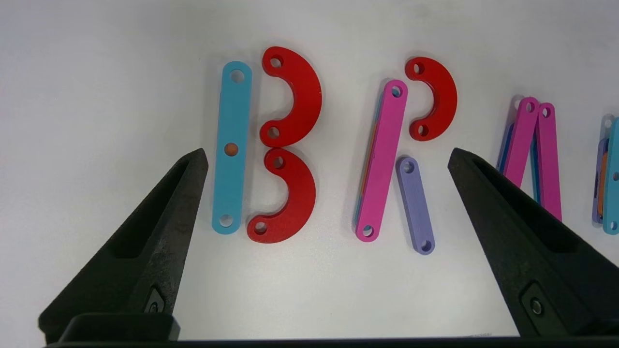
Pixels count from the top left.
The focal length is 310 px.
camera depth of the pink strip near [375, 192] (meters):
0.25
